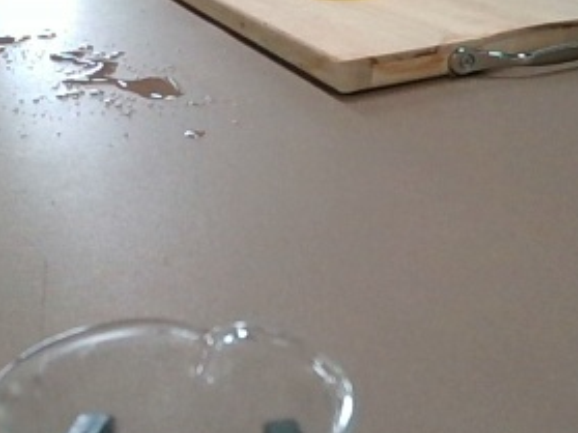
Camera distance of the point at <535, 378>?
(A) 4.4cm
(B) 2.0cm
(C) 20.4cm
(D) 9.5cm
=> (C)
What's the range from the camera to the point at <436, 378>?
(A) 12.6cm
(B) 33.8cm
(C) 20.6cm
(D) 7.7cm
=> (C)
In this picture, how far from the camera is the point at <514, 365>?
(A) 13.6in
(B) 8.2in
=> (B)
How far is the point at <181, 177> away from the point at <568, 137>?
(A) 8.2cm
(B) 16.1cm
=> (B)
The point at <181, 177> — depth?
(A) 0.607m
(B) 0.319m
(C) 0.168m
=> (B)
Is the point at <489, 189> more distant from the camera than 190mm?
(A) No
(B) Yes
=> (B)
